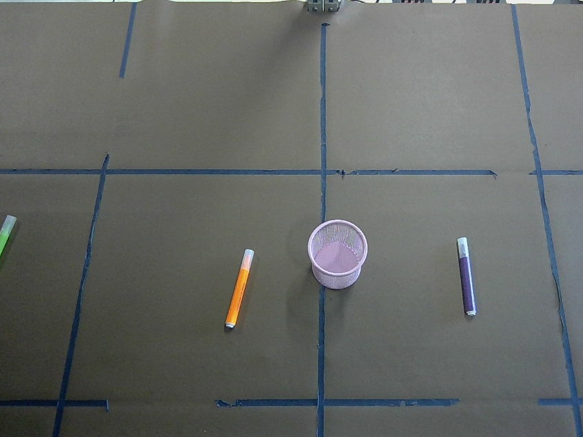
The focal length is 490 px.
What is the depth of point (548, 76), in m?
0.979
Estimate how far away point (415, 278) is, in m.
0.828
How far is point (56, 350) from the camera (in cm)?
78.3
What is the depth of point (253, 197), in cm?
88.4
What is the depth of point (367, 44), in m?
1.007
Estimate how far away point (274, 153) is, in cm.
91.2
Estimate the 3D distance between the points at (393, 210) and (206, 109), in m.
0.412
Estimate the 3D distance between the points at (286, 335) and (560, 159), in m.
0.595
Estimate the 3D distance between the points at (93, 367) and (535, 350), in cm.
70.6
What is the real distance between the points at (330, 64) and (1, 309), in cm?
73.6
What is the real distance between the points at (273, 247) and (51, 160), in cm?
44.8
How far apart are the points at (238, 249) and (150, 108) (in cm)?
34.3
